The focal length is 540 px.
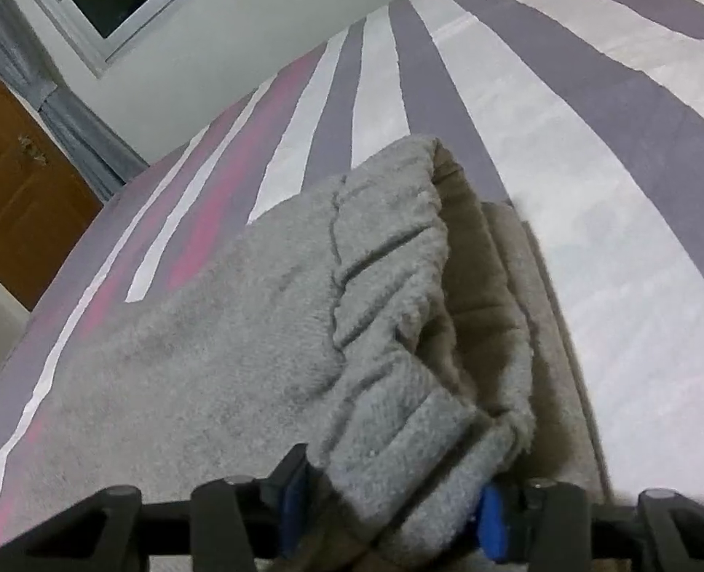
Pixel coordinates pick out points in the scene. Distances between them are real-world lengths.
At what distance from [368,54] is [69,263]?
2.547ft

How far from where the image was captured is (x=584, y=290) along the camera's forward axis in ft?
0.541

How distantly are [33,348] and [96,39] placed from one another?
63.15 inches

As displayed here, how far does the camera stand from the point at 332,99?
2.016 feet

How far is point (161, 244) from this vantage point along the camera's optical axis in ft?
1.974

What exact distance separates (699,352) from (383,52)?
24.66 inches

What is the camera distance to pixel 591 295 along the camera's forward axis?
16.2cm

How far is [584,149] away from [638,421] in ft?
0.488

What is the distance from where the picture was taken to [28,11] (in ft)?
5.363

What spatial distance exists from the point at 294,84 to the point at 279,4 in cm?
112.6

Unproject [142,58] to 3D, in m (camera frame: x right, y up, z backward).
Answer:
(-0.822, 0.897, -1.820)

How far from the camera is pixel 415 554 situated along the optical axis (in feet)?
0.355

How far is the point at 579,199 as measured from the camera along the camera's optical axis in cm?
20.2

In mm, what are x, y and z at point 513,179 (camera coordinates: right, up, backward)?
(77, 52, -244)

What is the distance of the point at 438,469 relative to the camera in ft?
0.366

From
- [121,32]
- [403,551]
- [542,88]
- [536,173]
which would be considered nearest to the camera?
[403,551]

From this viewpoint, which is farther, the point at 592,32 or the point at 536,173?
the point at 592,32

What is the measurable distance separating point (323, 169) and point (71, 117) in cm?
181.3

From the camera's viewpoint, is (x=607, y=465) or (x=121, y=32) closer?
(x=607, y=465)

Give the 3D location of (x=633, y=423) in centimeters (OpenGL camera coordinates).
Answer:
(7.4, -3.5, -12.2)

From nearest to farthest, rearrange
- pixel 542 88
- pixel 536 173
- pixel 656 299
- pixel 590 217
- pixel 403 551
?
pixel 403 551 → pixel 656 299 → pixel 590 217 → pixel 536 173 → pixel 542 88

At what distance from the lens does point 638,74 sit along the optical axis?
0.815 ft

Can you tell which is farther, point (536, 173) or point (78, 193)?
point (78, 193)
